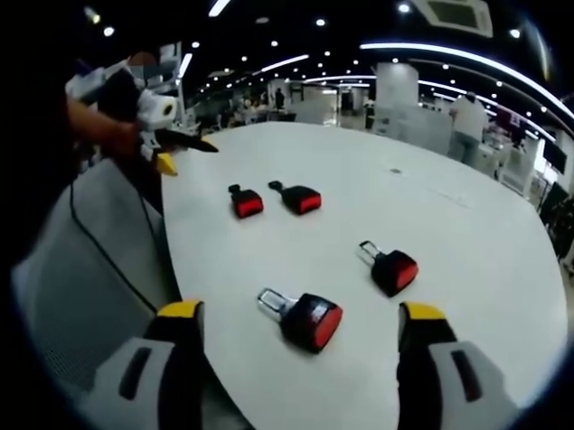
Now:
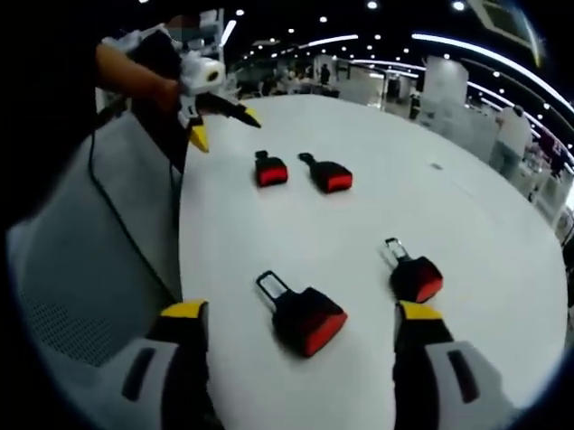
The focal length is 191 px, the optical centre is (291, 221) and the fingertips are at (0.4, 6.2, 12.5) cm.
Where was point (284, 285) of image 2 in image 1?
[282, 297]
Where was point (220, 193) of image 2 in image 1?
[203, 229]
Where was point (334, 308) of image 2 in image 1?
[330, 305]
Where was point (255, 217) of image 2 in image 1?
[241, 245]
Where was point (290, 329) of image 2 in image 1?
[296, 332]
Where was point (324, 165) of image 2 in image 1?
[294, 190]
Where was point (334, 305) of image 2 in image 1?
[329, 303]
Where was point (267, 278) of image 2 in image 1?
[266, 294]
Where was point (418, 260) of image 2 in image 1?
[392, 254]
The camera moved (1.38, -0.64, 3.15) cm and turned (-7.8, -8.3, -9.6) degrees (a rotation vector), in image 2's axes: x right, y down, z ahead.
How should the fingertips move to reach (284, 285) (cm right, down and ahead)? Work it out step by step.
In image 1: (282, 297)
Lens distortion: too large to triangulate
Depth by eye ≈ 17.7 cm
Right of the camera ≈ -0.7 cm
Down from the camera ≈ 6.2 cm
From the fingertips = (right, down, depth) - fingertips = (-0.7, 6.2, 17.7) - (0.4, 6.2, 12.5) = (-1.1, 0.0, 5.2) cm
Would closing now pinch that exact spot? no
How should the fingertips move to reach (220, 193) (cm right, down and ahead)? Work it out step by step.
In image 1: (203, 229)
Lens distortion: too large to triangulate
Depth by eye ≈ 30.4 cm
Right of the camera ≈ -11.9 cm
Down from the camera ≈ -4.7 cm
From the fingertips = (right, down, depth) - fingertips = (-11.9, -4.7, 30.4) - (0.4, 6.2, 12.5) = (-12.3, -10.9, 17.9) cm
Would closing now pinch that exact spot? no
